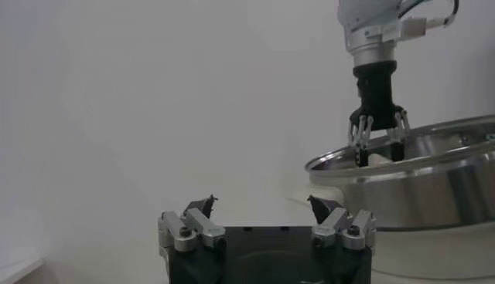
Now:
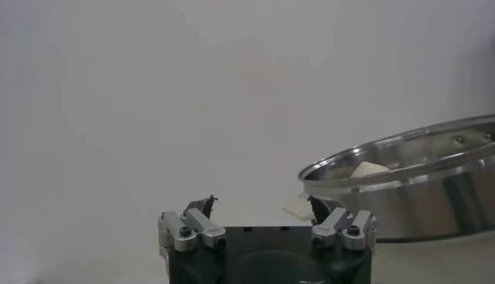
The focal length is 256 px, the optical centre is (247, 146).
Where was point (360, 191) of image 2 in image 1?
[366, 181]
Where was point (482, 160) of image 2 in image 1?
[486, 155]
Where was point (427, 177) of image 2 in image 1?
[431, 169]
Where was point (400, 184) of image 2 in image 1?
[405, 175]
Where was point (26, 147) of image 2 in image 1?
[37, 129]
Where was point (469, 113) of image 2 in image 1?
[474, 114]
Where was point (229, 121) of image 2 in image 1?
[236, 112]
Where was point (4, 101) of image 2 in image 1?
[16, 84]
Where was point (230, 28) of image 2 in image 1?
[240, 20]
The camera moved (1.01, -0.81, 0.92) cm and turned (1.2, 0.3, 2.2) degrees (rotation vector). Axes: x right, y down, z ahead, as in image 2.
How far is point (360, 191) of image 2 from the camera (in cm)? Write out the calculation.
In image 1: (366, 181)
Lens distortion: small
Without the rotation = (366, 181) rotated by (-1.2, -0.3, -2.2) degrees = (366, 182)
Shift in y = 182 - 191 = -9 px, too small to triangulate
Depth by eye ~ 26.7 cm
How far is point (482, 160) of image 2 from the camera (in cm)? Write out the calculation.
In image 1: (486, 155)
Lens distortion: small
Without the rotation = (486, 155) rotated by (-1.2, -0.3, -2.2) degrees = (484, 151)
Shift in y = 151 - 160 = -9 px, too small to triangulate
Depth by eye ~ 22.5 cm
